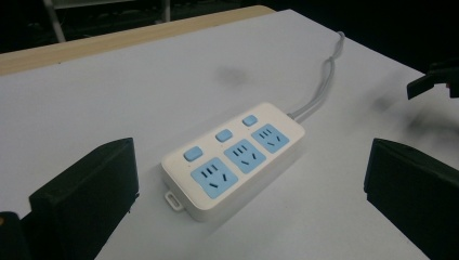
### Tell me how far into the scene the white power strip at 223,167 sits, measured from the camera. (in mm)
232

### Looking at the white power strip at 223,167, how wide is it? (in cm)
8.3

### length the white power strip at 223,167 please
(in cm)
17.5

